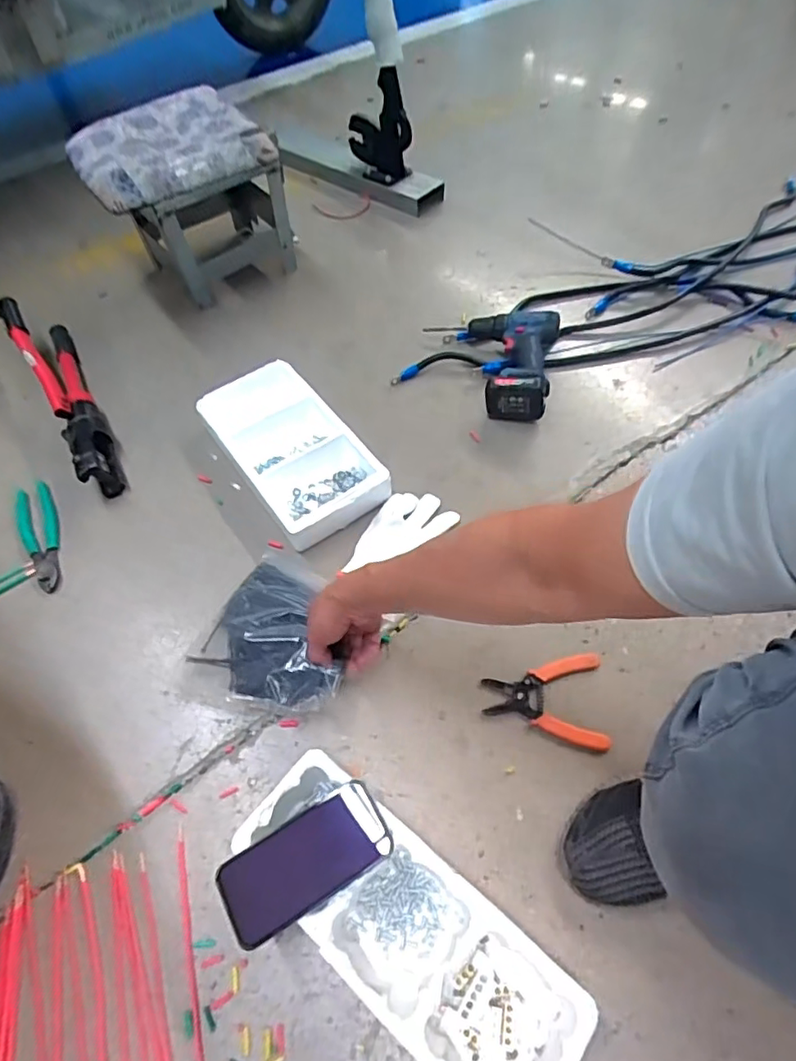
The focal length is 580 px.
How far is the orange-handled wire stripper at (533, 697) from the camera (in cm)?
70.2
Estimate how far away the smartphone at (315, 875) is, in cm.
54.8
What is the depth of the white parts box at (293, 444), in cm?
90.6
